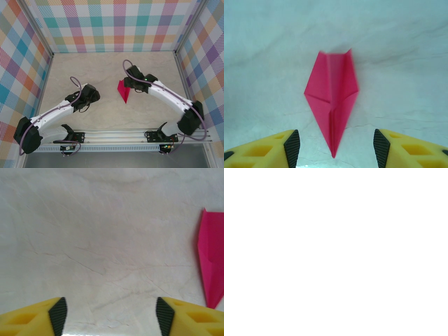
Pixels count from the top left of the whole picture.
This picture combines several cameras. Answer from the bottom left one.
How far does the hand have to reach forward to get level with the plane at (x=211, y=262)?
I'd say 156mm.
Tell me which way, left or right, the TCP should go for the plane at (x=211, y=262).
That's right.
